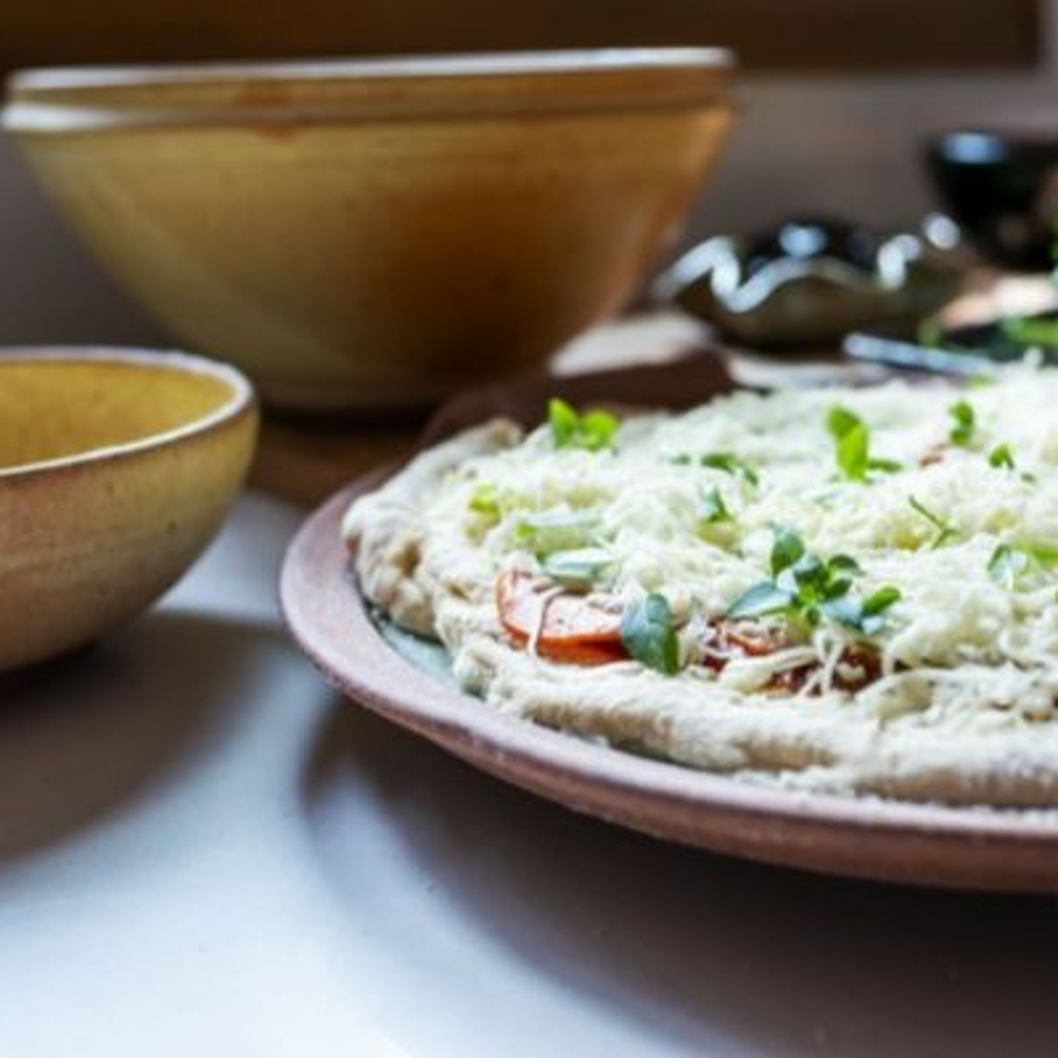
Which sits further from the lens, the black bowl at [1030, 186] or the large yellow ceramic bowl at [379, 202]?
the black bowl
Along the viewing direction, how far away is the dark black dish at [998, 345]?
123 centimeters
